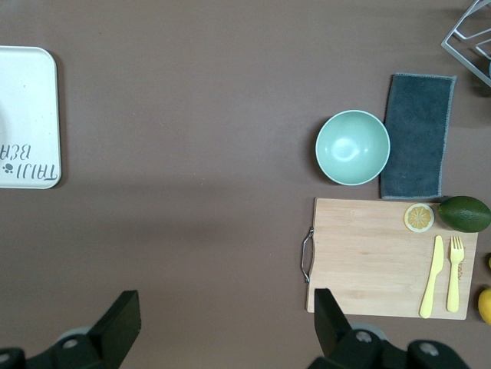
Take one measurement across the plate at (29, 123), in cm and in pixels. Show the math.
Physical size ~ 26.7 cm
Opposite edges: (30, 47), (30, 188)
Apparent size = 188 - 47 = 141 px
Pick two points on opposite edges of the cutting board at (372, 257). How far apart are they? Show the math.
Physical size ~ 32.6 cm
Opposite edges: (313, 254), (473, 263)
Apparent size = sqrt((473 - 313)**2 + (263 - 254)**2) = 160 px
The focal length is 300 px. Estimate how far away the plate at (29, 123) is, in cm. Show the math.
Depth = focal length * physical size / apparent size = 300 * 26.7 / 141 = 56.8 cm
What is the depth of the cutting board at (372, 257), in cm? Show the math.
Depth = focal length * physical size / apparent size = 300 * 32.6 / 160 = 61.1 cm
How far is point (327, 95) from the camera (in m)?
0.56
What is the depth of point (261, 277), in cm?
60.4
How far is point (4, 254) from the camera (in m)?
0.60
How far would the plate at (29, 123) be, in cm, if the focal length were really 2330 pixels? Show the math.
Depth = focal length * physical size / apparent size = 2330 * 26.7 / 141 = 441.2 cm
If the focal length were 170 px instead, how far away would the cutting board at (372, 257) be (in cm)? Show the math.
Depth = focal length * physical size / apparent size = 170 * 32.6 / 160 = 34.6 cm
